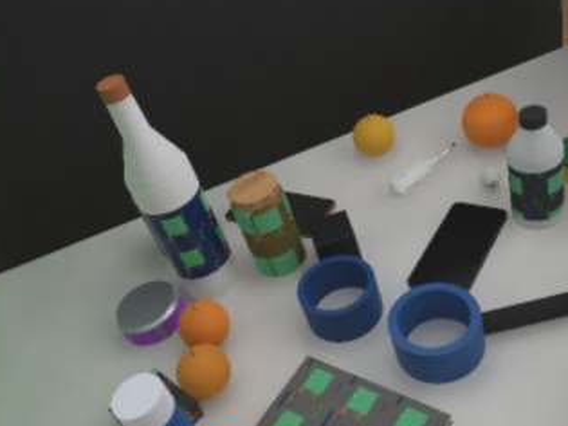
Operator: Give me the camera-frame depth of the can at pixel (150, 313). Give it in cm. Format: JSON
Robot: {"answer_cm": 81.6}
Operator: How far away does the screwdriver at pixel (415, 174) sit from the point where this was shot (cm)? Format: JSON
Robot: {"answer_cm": 89.4}
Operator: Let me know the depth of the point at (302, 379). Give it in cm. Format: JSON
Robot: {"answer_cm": 69.9}
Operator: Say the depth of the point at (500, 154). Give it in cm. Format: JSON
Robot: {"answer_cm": 90.3}
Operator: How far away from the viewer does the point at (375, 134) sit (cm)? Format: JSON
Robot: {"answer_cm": 94.4}
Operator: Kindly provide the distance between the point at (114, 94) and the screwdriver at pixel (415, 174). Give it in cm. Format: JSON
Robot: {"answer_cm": 41.3}
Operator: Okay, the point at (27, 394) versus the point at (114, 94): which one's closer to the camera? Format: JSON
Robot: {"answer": "point at (114, 94)"}
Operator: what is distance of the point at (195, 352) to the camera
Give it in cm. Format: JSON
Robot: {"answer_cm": 71.6}
